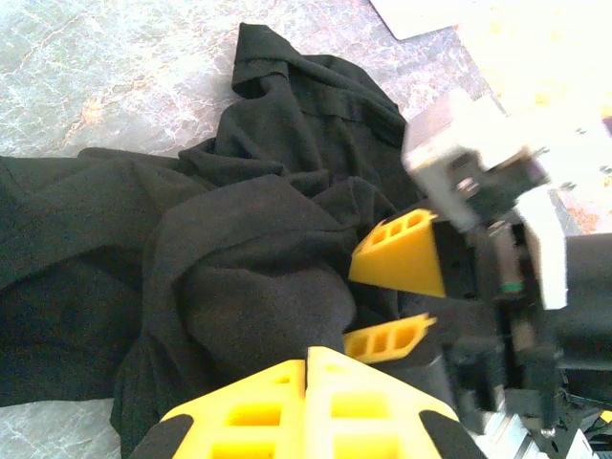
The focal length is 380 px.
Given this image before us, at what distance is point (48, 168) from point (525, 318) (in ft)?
0.76

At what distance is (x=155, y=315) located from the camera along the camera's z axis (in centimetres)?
16.0

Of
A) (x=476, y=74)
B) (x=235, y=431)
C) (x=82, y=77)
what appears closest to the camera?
(x=235, y=431)

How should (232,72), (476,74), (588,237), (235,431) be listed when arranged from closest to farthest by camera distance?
(235,431), (588,237), (232,72), (476,74)

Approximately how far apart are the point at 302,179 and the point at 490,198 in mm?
135

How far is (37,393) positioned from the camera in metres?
0.18

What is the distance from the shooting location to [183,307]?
0.16 m

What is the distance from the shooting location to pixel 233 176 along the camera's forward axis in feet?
0.77

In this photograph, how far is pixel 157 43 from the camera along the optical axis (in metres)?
0.30

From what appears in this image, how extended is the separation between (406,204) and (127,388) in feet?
0.84

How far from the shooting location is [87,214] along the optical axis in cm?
18.5

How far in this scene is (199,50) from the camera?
0.33m

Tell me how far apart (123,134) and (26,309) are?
0.14 meters

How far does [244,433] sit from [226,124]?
9.41 inches

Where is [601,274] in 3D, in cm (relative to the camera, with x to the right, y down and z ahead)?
(11.5, 1.7, 14.3)

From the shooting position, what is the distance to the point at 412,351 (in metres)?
0.14

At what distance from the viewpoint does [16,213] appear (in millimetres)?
172

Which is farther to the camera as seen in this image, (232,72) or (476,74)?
(476,74)

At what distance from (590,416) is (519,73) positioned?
511mm

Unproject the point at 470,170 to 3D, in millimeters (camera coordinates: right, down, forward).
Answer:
(54, -19, 119)

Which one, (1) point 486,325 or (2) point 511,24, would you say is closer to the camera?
(1) point 486,325

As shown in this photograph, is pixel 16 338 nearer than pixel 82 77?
Yes

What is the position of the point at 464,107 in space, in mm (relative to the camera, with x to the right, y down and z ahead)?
(56, -42, 129)
